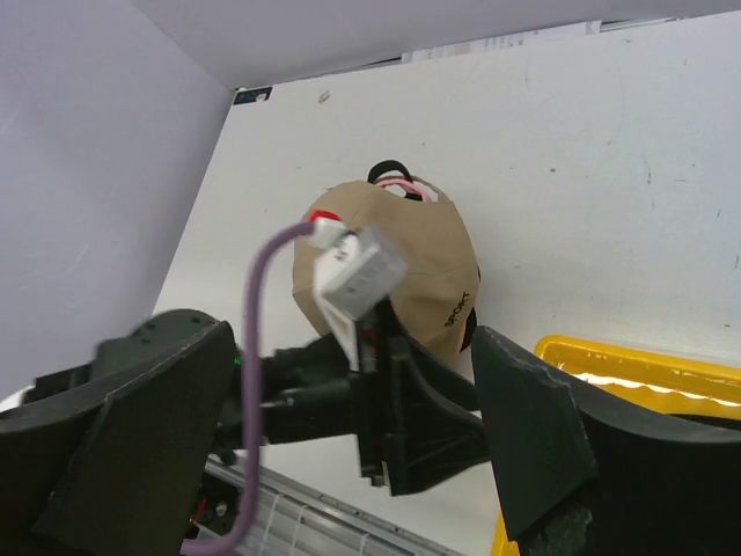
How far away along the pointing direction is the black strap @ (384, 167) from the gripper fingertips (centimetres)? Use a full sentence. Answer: The axial distance from the jaws to the black strap @ (384, 167) is 28.6 centimetres.
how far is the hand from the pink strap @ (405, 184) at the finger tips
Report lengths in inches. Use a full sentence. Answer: From the end effector fingertips to the pink strap @ (405, 184) it is 12.2 inches.
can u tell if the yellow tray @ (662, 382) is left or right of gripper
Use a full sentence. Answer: For alignment with the yellow tray @ (662, 382), the direction of travel is right.
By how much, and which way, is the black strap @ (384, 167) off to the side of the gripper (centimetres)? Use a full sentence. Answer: The arm's lateral step to align the jaws with the black strap @ (384, 167) is 1.8 centimetres to the right.
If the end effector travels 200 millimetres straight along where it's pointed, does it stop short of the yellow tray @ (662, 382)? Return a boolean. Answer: false
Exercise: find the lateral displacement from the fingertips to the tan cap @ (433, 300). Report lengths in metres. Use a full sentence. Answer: The horizontal offset in the image from the tool tip to the tan cap @ (433, 300) is 0.062 metres to the right.
